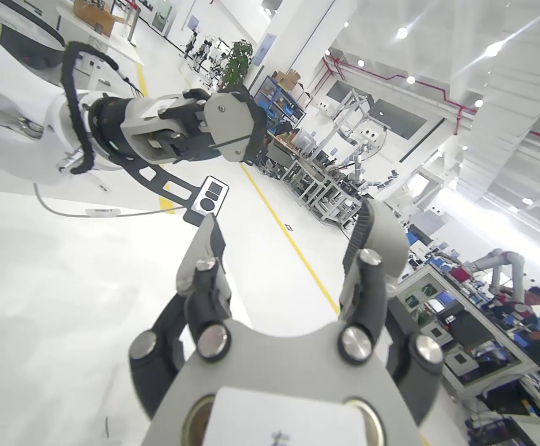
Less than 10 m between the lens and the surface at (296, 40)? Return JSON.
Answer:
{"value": true}
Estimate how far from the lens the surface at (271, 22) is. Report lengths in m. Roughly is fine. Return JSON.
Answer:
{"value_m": 4.3}
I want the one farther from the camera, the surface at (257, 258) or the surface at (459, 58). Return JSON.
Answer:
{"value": "surface at (459, 58)"}
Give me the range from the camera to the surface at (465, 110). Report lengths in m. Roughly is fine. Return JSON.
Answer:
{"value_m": 4.8}
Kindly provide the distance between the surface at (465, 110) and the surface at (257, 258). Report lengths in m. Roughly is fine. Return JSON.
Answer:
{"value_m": 6.5}
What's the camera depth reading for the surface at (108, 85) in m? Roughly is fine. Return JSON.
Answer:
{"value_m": 2.3}
